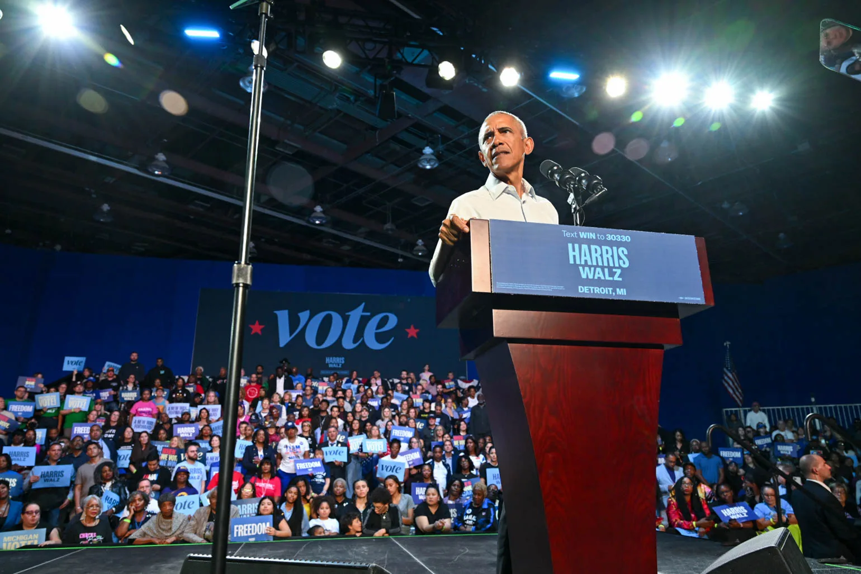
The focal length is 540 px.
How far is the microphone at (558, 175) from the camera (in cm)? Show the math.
Edge pixels: (543, 161), (576, 184)
Real span across the line of sight ~ 15.0 cm
Span in the image = sqrt((576 - 543)**2 + (184 - 161)**2) = 40 px
Depth = focal length * real span / span in the image = 540 * 15.0 / 40 = 202.5 cm
